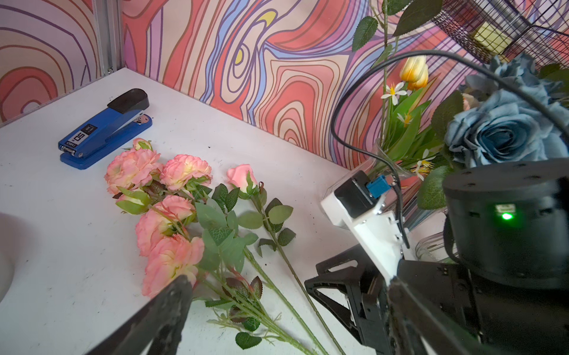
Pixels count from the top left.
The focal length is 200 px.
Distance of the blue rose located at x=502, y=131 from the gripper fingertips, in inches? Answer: ~9.2 inches
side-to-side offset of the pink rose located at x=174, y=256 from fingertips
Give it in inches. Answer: Left 4.6 inches
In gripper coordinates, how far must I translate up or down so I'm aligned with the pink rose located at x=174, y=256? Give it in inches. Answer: Down 3.2 inches
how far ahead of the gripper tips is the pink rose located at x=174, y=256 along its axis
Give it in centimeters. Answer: ~8.9 centimeters
